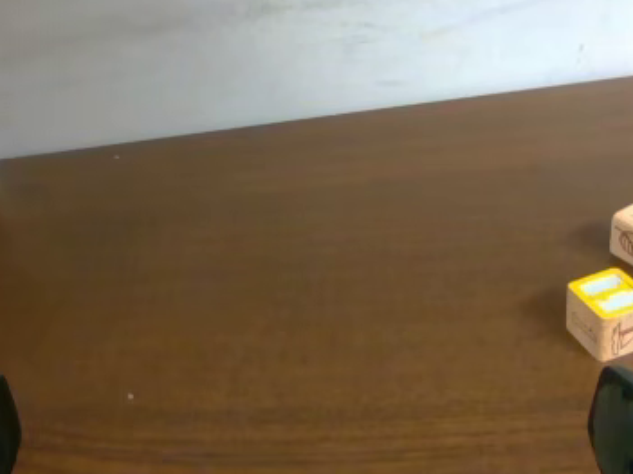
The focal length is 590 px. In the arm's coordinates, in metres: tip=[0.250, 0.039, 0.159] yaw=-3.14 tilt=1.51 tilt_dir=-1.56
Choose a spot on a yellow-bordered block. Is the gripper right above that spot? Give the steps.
Yellow-bordered block: at (608, 300)
Spot straight below the gripper: below the picture
Error right in the picture ≈ 0.124 m
Error up in the picture ≈ 0.158 m
Picture right, in the arm's axes = (cos(yaw), sin(yaw)) = (cos(-3.14), sin(-3.14)) = (-1.000, -0.002)
Picture up, in the arm's axes = (-sin(yaw), cos(yaw)) = (0.002, -1.000)
Move = error right · picture right + error up · picture up = 0.124 · (-1.000, -0.002) + 0.158 · (0.002, -1.000) = (-0.124, -0.158) m
Target = tip + move = (0.250, 0.039) + (-0.124, -0.158) = (0.126, -0.119) m
Distance to move = √((-0.124)² + (-0.158)²) = 0.201 m
Lined up (within 0.02 m)? 0.201 ≥ 0.02, so no
